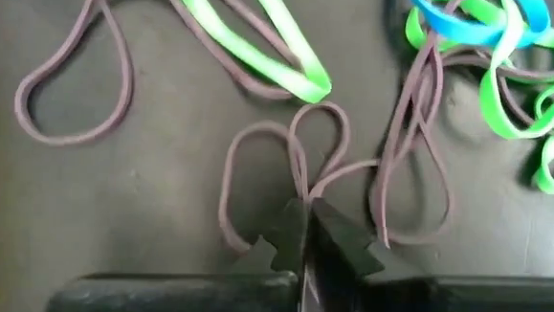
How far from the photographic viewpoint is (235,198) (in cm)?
11.1

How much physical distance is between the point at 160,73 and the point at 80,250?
68mm

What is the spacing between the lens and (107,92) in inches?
4.38

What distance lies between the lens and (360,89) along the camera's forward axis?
0.118 meters

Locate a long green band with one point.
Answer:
(284, 24)

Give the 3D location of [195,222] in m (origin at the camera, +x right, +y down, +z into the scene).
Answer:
(-0.029, 0.023, 0.109)

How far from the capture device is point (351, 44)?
120 millimetres

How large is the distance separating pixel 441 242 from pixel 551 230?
46 millimetres

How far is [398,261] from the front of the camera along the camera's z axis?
6.3cm

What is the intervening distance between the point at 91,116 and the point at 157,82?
0.026 meters

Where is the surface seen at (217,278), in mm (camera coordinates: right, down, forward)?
(-7, 14, 35)

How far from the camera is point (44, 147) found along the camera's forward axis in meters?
0.108

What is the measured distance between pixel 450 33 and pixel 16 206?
0.162 metres

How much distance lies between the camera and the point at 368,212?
114 millimetres

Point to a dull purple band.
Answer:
(295, 156)

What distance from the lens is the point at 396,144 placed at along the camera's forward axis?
0.385ft
